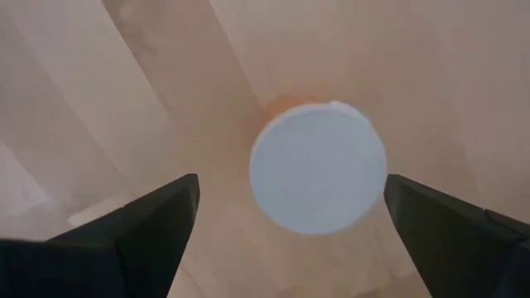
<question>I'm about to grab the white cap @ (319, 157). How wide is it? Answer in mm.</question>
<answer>Approximately 43mm.</answer>
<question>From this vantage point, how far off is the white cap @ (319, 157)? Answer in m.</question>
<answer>The depth is 0.086m.</answer>
